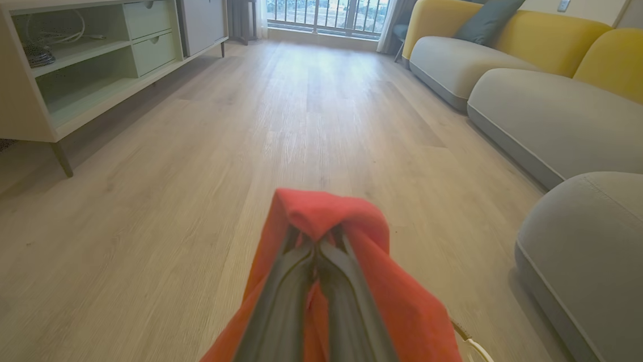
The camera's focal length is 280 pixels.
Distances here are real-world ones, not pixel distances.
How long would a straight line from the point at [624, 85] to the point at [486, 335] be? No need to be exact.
Taking depth into account, the point at [624, 85] and the point at [486, 335] are 169 centimeters apart.
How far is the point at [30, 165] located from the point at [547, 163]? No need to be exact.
The distance of the point at [30, 165] from the point at [547, 163] is about 200 centimeters.
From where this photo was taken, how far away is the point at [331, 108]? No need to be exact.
The point at [331, 108] appears at a camera distance of 174 centimeters.
